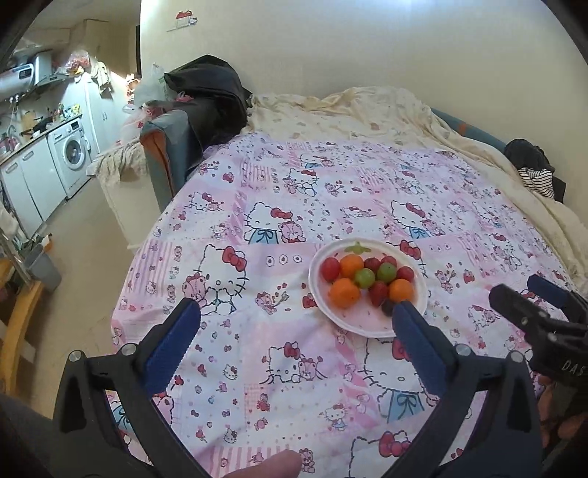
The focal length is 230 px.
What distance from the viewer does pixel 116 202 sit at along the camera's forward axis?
2.269 feet

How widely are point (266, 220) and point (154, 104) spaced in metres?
0.64

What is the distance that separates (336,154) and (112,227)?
1327 millimetres

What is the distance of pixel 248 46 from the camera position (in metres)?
1.08

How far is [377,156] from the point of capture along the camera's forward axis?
2.500ft

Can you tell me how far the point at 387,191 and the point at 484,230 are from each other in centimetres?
29.9

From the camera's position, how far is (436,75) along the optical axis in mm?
1073

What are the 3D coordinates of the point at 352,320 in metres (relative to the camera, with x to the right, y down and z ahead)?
(0.082, 0.121, 0.303)

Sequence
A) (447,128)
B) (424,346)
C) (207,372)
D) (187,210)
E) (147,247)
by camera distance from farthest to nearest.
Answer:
(447,128) → (187,210) → (147,247) → (207,372) → (424,346)

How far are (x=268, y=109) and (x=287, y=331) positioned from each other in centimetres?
133.2

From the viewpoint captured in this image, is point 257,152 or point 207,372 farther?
point 257,152

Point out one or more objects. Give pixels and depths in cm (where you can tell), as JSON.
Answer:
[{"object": "washing machine", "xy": [73, 154]}, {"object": "fruits", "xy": [368, 281], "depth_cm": 31.9}, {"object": "pink cartoon-cat blanket", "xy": [279, 206], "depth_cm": 48.7}, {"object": "striped cloth", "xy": [537, 180]}, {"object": "white plate", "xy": [422, 293], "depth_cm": 31.8}]

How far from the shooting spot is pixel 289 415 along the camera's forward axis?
0.627 ft

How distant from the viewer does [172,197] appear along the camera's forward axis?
0.49m

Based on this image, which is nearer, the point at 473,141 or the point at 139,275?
the point at 139,275

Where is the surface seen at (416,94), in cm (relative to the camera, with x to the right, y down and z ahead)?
(90.8, -106.2, 127.7)

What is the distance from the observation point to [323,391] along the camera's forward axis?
21.8cm

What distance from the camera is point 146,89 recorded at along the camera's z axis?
738 mm
